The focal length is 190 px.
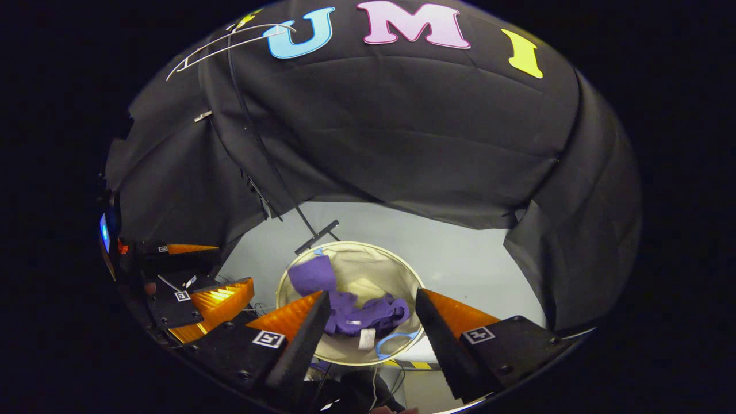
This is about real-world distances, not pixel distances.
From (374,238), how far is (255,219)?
0.871m

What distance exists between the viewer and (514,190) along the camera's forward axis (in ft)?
2.324

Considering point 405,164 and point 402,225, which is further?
point 402,225

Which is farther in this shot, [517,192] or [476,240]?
[476,240]

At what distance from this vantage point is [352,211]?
1.141m

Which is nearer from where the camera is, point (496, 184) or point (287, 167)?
point (496, 184)

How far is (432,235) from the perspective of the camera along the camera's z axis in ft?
3.326

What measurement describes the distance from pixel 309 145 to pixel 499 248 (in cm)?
124.8

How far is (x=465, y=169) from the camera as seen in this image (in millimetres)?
701

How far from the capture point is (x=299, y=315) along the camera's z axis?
0.101 metres

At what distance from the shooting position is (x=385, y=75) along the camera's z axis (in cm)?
44.0

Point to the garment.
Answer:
[356, 311]

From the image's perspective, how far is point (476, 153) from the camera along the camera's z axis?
0.616 meters

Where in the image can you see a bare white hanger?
[209, 54]

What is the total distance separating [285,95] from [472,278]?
133.5 centimetres

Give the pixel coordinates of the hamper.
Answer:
[368,261]

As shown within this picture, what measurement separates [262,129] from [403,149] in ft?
2.245

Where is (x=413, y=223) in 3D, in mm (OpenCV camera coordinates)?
(263, 83, 1065)

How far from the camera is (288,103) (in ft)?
1.902

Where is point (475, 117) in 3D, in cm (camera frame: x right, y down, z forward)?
(37.2, -37.2, 48.4)
